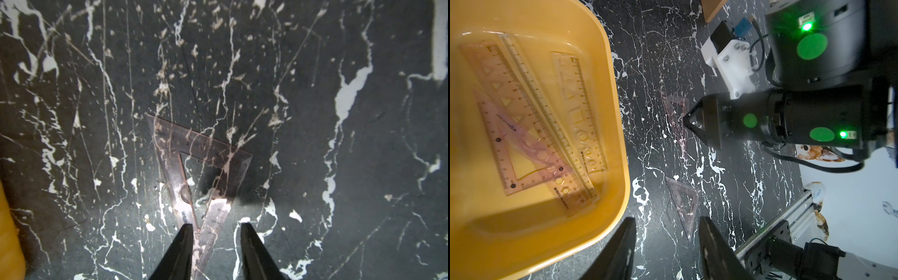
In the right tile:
(1) Please check if the fingers are aligned to the box located at x=619, y=150 within 3 cm. True or false?
Solution: False.
(2) The distance from the gripper fingertips to the rulers located at x=547, y=113 is what, in cm?
Solution: 19.7 cm.
(3) Is the set square located at x=684, y=206 within a radius of 10 cm around the gripper fingertips? True or false?
Solution: False.
(4) What is the distance between the camera and the box located at x=619, y=150, in cm?
Solution: 17.9 cm.
